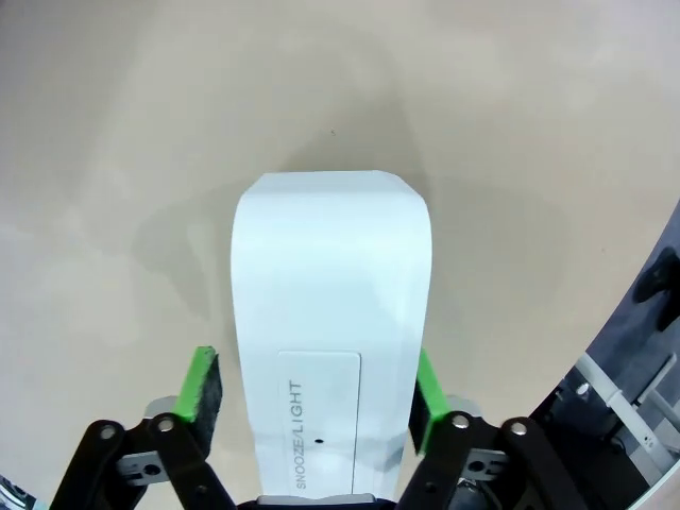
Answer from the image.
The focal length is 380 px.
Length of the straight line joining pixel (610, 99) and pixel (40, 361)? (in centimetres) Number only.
33.8
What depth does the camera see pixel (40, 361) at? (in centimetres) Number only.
17.0
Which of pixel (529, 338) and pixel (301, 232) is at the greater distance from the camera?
pixel (529, 338)
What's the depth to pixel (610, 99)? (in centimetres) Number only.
14.2
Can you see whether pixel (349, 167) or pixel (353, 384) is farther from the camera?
pixel (349, 167)
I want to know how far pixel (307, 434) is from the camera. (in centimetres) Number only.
10.2
